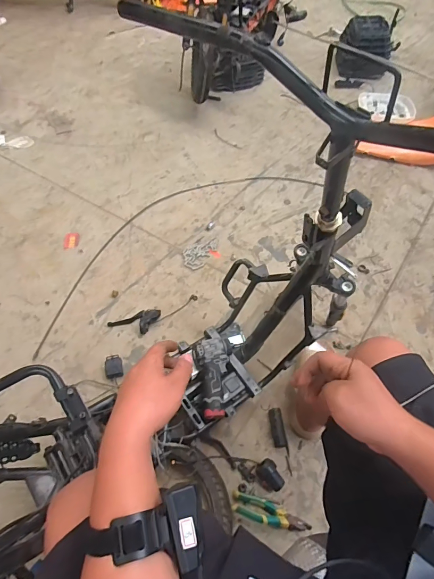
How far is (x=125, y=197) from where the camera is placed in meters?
1.445

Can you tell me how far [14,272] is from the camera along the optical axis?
1223mm

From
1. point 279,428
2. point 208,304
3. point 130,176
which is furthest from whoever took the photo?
point 130,176

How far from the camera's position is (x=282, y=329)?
1.178m

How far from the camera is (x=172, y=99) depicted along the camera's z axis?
1.844 metres

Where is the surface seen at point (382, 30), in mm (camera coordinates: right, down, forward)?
(870, -1358, 1845)

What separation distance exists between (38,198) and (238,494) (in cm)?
129.9

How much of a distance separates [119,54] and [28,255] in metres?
1.733

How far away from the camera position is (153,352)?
45.1 cm

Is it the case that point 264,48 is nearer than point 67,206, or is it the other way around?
point 264,48

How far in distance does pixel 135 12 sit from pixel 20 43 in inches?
84.21

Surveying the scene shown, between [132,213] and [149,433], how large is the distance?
1.141 meters

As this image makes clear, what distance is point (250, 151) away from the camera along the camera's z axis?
1.645m

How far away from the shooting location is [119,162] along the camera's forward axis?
1.570 meters

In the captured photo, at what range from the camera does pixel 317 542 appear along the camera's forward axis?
54.8 cm

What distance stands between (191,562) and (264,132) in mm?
1907

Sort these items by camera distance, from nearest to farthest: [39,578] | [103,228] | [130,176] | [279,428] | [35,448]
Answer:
[39,578], [35,448], [279,428], [103,228], [130,176]

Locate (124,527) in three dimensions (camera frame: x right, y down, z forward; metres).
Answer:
(-0.084, 0.216, 0.319)

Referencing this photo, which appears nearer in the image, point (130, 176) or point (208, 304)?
point (208, 304)

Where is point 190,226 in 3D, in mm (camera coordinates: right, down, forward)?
(-105, -245, 1377)

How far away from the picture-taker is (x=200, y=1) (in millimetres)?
1555

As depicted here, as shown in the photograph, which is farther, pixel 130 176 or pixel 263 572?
pixel 130 176

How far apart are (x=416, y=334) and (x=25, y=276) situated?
4.337ft
